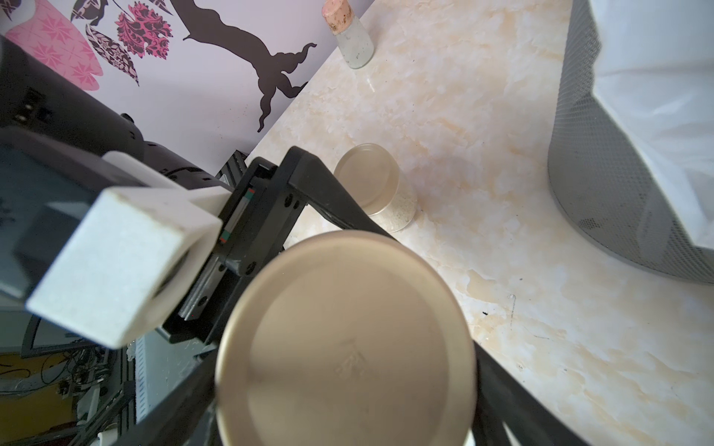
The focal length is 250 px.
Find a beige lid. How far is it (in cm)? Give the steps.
Position in the image: (348, 361)
Edges: (222, 338), (470, 338)
Span in pixels = 470 - 222 = 248 px
Actual span ≈ 7.3 cm
Depth = focal length · actual span / span in pixels = 250 · 7.3 / 248 = 7.4 cm
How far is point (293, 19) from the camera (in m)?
0.565
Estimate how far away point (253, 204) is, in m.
0.130
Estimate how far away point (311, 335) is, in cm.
7.6
